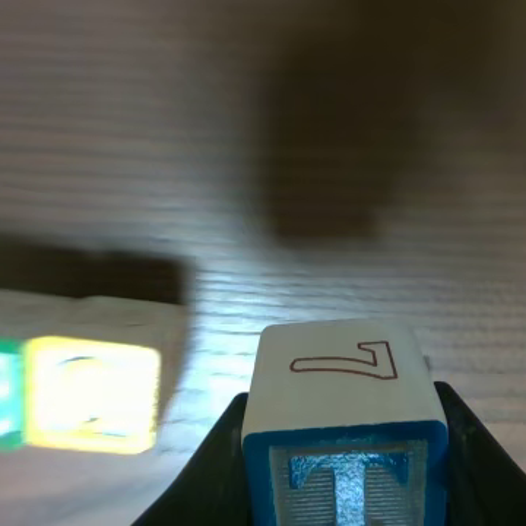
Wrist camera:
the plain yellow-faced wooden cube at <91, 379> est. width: 32mm
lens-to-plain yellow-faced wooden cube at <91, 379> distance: 113mm
